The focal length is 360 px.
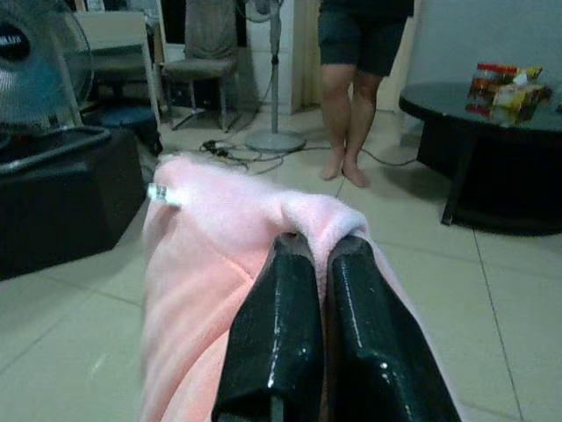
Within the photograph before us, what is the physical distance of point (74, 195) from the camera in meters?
0.95

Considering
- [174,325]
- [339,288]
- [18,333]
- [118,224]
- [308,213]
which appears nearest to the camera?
[339,288]

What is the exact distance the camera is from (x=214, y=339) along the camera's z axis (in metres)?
0.12

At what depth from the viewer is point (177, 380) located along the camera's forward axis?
0.11 m

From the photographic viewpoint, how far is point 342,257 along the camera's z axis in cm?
7.5

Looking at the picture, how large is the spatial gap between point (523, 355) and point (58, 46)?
143.4cm

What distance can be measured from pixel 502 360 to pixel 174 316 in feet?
3.08

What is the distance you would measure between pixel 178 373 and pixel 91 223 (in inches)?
40.51

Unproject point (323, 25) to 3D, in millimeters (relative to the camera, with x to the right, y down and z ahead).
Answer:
(141, -650, 1259)

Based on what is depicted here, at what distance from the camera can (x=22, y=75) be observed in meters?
0.91

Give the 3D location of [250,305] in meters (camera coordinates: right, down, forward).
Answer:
(-0.006, 0.018, 0.066)

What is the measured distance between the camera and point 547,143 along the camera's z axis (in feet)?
3.33

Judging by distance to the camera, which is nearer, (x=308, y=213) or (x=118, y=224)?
(x=308, y=213)

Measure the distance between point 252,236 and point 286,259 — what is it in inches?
2.07

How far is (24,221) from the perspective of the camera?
921 mm

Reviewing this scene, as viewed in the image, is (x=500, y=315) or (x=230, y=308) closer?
(x=230, y=308)

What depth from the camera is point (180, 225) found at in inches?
6.19

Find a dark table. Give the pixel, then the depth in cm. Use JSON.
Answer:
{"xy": [492, 132], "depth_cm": 107.0}
